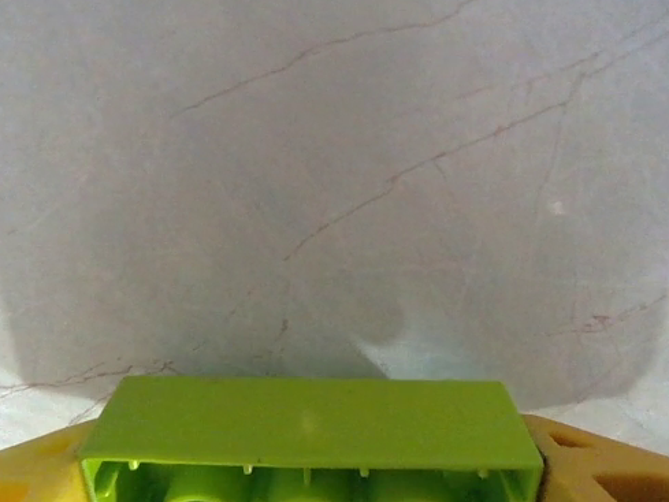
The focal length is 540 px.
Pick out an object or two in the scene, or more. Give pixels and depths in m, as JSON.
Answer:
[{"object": "lime-green brick", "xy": [309, 427], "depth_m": 0.079}]

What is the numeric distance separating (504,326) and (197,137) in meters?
0.062

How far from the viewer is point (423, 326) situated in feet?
0.318

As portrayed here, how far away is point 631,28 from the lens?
3.14 inches

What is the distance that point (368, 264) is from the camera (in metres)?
0.092

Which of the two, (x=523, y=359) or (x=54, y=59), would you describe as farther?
(x=523, y=359)

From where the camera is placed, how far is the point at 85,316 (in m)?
0.094

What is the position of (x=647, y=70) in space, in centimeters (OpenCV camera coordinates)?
(4.7, -2.7, 8.2)

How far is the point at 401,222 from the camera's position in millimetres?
89

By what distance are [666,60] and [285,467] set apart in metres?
0.083

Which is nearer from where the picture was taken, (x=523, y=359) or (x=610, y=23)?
(x=610, y=23)

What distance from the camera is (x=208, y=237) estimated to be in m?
0.089

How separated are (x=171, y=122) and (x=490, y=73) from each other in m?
0.049

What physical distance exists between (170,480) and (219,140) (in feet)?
0.183

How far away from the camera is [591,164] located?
87 millimetres

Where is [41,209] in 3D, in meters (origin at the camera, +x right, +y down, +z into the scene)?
(-0.049, -0.007, 0.086)

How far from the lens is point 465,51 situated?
3.15 inches
